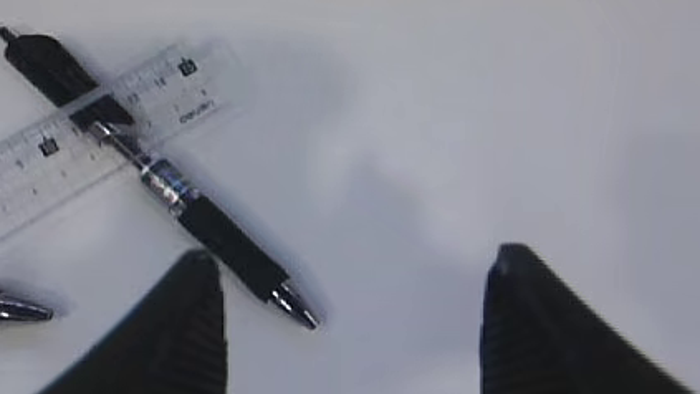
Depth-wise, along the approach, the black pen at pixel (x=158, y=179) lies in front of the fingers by 124mm.
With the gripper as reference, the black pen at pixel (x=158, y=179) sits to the left.
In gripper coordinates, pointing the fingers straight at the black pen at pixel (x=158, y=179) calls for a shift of 58mm to the left and 55mm down.
